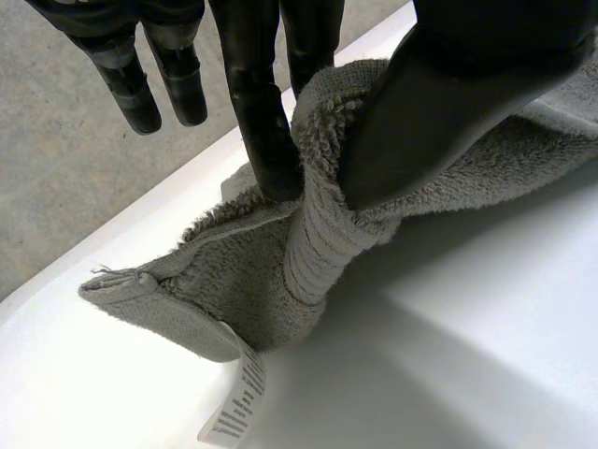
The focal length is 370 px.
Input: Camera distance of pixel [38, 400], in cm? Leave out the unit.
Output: 31.1
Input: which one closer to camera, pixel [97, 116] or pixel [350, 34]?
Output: pixel [97, 116]
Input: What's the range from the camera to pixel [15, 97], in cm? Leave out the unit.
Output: 55.5
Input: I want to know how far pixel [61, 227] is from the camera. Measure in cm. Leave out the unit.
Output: 62.8
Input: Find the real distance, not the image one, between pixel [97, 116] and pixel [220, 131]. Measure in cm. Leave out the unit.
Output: 21.0
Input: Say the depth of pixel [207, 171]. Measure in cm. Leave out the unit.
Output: 57.7
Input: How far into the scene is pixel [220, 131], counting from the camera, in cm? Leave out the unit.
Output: 71.3
